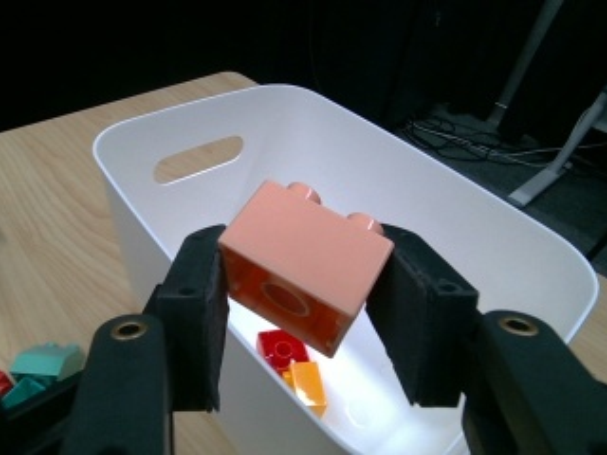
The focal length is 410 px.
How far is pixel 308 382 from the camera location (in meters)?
0.277

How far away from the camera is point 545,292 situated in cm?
24.5

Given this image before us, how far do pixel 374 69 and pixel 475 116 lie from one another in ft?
2.874

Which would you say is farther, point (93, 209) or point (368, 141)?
point (93, 209)

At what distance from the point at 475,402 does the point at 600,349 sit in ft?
1.274

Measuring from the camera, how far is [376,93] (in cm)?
165.7

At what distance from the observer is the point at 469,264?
11.04 inches

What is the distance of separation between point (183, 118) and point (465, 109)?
2171 millimetres

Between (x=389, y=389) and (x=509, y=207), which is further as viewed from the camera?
(x=389, y=389)

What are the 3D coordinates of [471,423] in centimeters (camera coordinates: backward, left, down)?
(-7.2, -2.8, 3.3)

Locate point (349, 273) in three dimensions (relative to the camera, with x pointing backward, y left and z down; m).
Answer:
(-0.086, -0.009, 0.010)

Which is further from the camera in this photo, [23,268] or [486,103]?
[486,103]

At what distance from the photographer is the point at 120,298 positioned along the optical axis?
33.1 cm

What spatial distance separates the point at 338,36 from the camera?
150.1cm

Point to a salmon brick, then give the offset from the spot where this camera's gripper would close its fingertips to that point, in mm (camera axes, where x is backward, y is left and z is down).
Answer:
(304, 264), offset (27, -2, 1)

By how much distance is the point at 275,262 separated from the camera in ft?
0.279

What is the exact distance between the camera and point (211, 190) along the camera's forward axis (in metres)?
0.350
